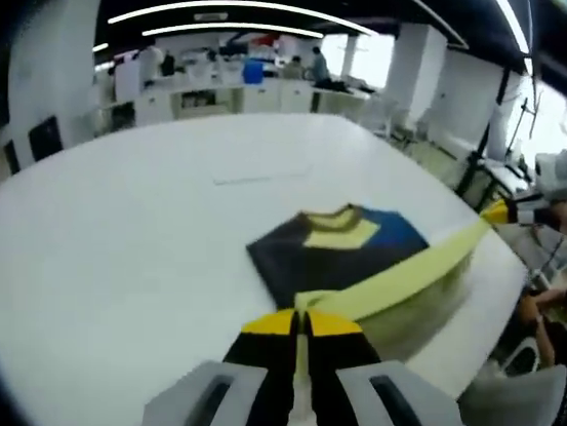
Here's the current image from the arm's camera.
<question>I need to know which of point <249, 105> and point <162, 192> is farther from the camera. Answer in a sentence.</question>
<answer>Given point <249, 105> and point <162, 192>, the farther one from the lens is point <249, 105>.</answer>
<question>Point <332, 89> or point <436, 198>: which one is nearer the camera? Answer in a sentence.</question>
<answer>When point <332, 89> and point <436, 198> are compared by distance to the camera, the closer is point <436, 198>.</answer>
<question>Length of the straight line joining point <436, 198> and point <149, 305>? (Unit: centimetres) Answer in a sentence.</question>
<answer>Point <149, 305> lies at a distance from point <436, 198> of about 73.6 cm.</answer>
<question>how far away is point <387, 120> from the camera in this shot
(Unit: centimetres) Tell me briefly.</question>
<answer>Along the camera's viewing axis, point <387, 120> is 231.6 cm out.</answer>
